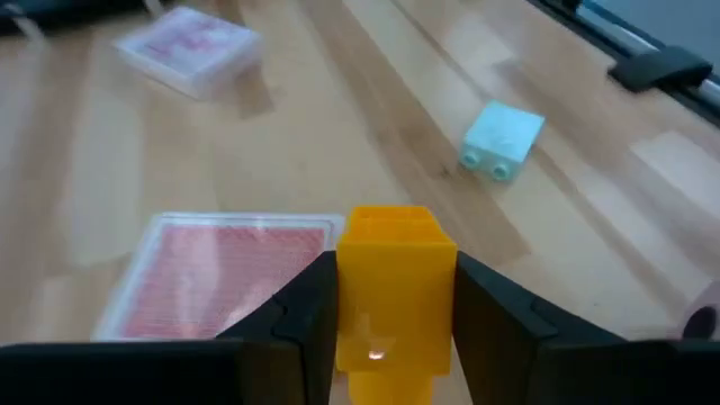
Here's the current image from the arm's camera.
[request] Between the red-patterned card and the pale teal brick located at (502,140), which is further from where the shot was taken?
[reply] the pale teal brick
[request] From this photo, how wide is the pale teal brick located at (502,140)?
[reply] 0.034 m
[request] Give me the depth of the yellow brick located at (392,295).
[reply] 0.092 m
